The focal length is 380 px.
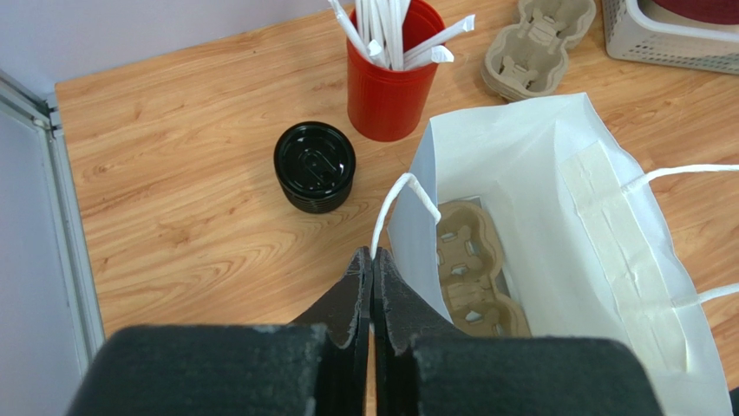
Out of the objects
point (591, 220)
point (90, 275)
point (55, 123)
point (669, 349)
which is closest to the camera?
point (669, 349)

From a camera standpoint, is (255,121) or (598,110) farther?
(598,110)

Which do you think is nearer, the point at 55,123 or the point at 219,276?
the point at 219,276

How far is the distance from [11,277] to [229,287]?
0.229 m

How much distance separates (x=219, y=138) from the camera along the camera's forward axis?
50.8 centimetres

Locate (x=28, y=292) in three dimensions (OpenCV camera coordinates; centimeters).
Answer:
(-39.5, 9.2, 42.2)

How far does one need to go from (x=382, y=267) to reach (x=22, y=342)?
1.571 ft

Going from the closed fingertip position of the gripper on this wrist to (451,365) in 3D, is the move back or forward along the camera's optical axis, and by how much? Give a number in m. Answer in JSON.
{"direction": "back", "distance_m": 0.118}

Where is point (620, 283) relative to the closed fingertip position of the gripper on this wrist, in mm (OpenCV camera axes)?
(173, 32, 111)

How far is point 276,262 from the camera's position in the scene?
1.526 feet

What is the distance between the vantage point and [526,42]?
521 mm

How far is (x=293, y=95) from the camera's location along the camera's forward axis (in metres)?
0.534

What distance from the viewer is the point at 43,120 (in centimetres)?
52.7

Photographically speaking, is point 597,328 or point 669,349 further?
point 597,328

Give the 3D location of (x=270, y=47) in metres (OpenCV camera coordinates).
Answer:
(-0.157, -0.245, 0.555)

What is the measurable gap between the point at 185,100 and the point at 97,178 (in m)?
0.152

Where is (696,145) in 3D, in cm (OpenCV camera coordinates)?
(48.0, -9.9, 55.3)

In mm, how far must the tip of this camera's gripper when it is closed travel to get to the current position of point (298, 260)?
335

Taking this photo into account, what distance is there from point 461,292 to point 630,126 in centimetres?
38.3

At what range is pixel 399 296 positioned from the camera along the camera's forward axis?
0.093 metres

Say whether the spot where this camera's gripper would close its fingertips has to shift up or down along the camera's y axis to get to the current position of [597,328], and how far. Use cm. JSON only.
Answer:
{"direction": "down", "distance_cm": 7.0}

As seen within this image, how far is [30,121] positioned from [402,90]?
20.73 inches

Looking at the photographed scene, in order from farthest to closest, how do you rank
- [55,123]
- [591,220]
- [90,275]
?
[55,123]
[90,275]
[591,220]

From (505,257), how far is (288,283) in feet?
0.842

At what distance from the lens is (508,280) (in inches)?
16.28

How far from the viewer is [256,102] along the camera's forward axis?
0.527 metres

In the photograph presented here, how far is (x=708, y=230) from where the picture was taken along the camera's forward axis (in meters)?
0.515
